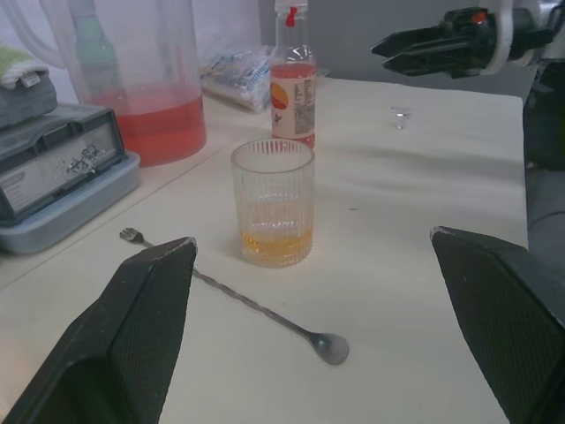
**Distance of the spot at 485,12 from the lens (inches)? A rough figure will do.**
13in

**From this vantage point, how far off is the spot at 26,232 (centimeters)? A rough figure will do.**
32cm

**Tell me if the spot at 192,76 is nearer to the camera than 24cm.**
no

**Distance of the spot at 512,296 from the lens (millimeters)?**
67mm

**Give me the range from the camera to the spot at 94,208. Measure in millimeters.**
374mm

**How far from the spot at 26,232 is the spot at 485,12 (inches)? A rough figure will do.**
19in

